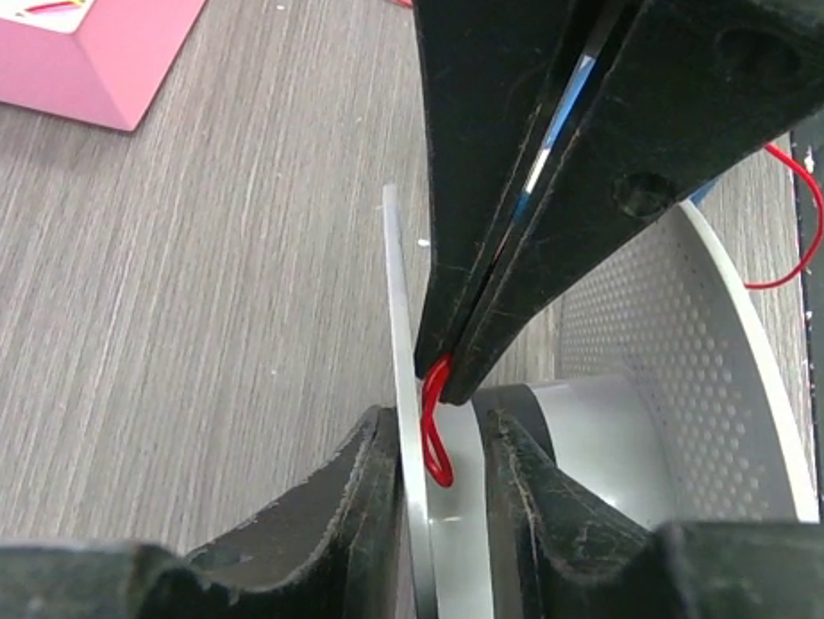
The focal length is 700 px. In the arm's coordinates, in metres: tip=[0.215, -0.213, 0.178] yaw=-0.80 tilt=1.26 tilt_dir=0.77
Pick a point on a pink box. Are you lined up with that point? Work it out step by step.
Pink box: pixel (97, 68)
Spot straight below the gripper: (445, 453)
Offset right in the image: about -0.162 m
Offset up in the image: about 0.199 m
Image right, in the arm's axes = (cos(yaw), sin(yaw)) = (cos(-0.80), sin(-0.80)) = (0.697, -0.717)
Image up, in the arm's axes = (-sin(yaw), cos(yaw)) = (0.717, 0.697)
Move = offset right * image right + offset up * image up = -0.162 * (0.697, -0.717) + 0.199 * (0.717, 0.697) = (0.030, 0.255) m
New position = tip + move = (0.215, -0.213) + (0.030, 0.255) = (0.245, 0.042) m
Length of the move = sqrt(0.030^2 + 0.255^2) = 0.257 m
Lined up (within 0.02 m)? 0.257 >= 0.02, so no
